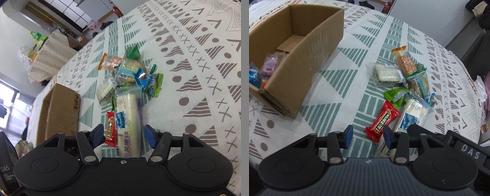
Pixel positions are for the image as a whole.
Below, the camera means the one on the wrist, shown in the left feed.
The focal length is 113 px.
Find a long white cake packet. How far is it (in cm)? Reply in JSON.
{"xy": [129, 114], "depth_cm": 15.4}
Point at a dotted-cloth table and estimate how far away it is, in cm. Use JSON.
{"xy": [50, 60], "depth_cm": 78.4}
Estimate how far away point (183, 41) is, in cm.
20.0
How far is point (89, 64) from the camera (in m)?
0.44
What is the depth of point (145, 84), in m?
0.18
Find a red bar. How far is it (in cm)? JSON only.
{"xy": [110, 128], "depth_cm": 20.7}
